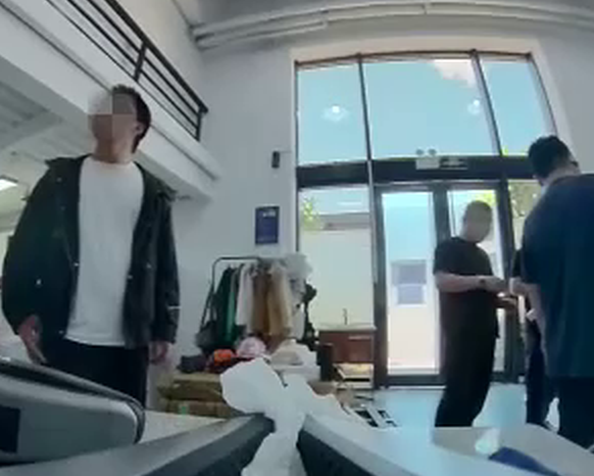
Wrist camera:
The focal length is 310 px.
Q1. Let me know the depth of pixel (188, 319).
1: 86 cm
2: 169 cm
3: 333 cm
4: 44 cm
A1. 3

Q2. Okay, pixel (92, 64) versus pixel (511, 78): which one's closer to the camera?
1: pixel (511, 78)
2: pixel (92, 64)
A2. 2

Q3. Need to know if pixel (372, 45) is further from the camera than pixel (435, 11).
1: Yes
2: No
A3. 1

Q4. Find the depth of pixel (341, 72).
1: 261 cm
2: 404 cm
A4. 2

